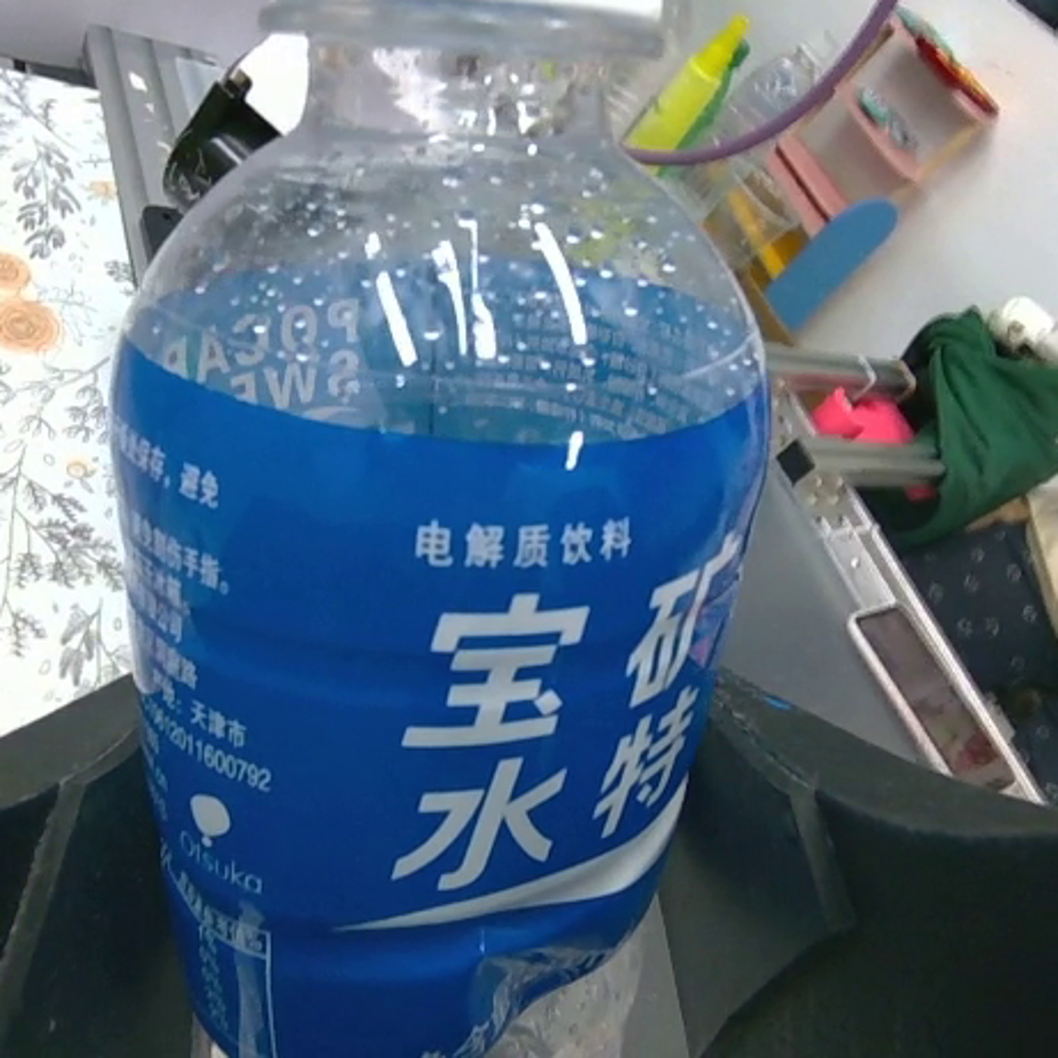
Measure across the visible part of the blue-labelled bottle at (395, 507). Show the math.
Actual size ≈ 5.1 cm
Edges: (122, 507), (753, 507)
Size in the image = 753 - 122 = 631 px
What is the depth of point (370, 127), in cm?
7.3
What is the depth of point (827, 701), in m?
0.609
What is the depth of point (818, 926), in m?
0.069
